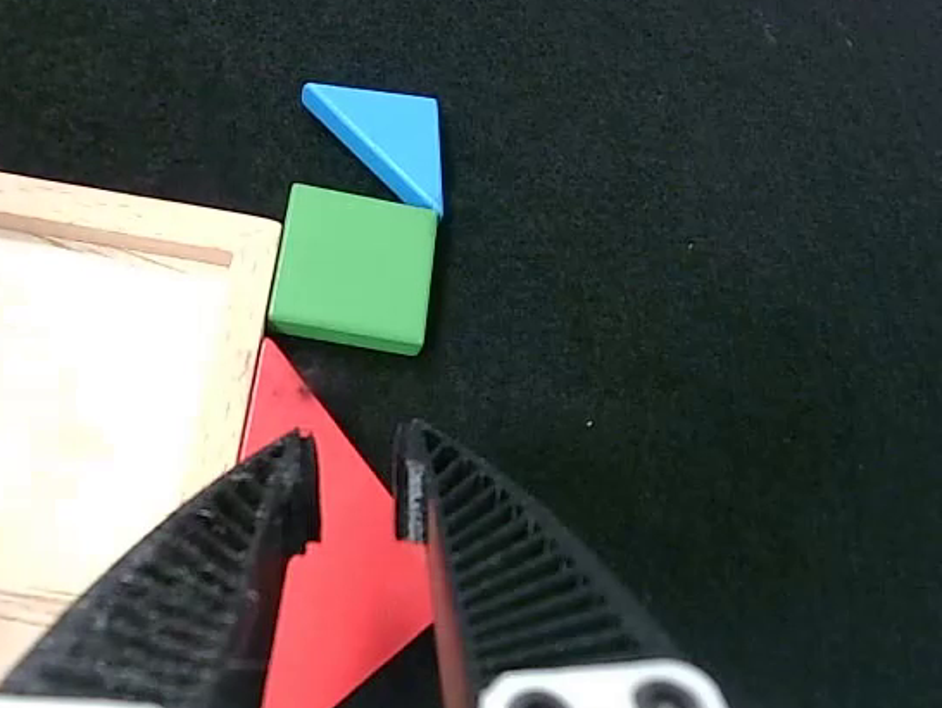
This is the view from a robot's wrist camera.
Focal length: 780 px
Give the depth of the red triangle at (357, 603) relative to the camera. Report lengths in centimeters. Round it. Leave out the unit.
16
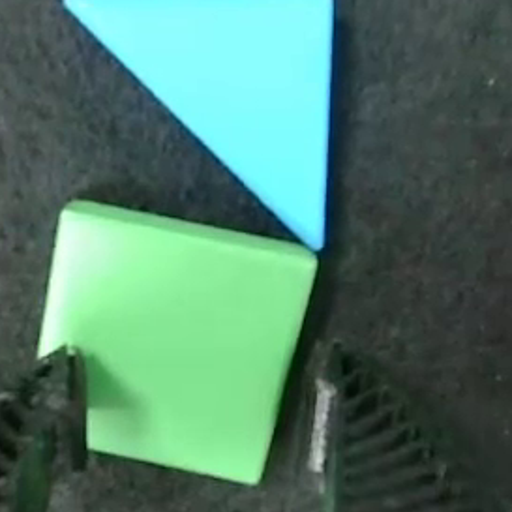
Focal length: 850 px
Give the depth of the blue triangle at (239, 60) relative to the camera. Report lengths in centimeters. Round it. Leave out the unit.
11
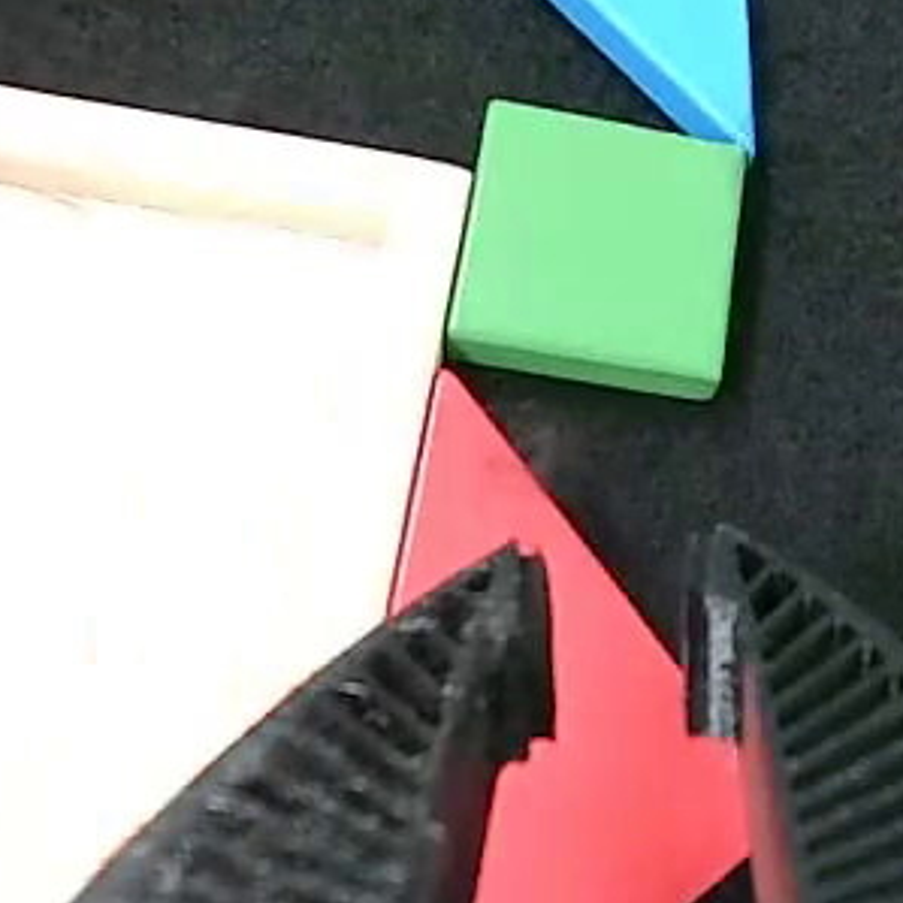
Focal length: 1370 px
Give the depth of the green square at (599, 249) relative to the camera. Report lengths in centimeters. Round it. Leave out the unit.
18
